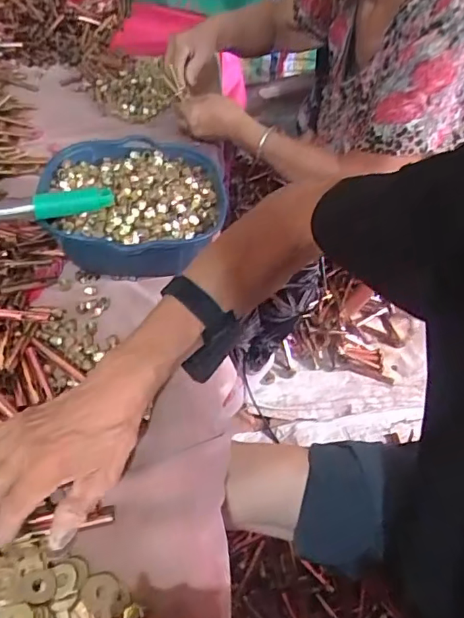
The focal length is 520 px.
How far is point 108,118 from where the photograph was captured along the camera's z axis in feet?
3.057

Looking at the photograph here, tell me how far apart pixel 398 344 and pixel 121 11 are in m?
1.023

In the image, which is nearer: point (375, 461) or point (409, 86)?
point (375, 461)

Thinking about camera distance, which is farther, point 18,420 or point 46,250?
point 46,250

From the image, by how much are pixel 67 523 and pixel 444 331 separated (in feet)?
1.121

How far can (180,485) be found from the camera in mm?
467

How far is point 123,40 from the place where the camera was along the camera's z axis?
3.870ft

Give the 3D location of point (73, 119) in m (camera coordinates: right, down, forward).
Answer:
(-0.281, -0.337, 0.924)

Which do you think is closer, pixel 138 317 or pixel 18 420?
pixel 18 420

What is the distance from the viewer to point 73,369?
0.544 meters

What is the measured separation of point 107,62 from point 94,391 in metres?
0.856

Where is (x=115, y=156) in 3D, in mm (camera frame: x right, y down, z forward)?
(-161, -212, 720)

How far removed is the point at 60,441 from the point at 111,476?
5.2 centimetres

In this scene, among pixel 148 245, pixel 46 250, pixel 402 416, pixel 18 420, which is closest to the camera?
pixel 18 420

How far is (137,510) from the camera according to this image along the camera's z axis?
45.0 cm

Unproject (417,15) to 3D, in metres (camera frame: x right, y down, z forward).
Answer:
(0.243, -0.386, 0.687)

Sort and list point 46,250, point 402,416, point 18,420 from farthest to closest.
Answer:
point 402,416 > point 46,250 > point 18,420

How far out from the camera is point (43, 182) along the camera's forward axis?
661 mm

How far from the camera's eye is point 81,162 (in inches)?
26.92

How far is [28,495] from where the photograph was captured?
39.2cm

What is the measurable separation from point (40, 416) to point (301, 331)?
0.755 m

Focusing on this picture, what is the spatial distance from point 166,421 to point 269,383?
591mm

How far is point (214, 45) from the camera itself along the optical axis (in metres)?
0.928
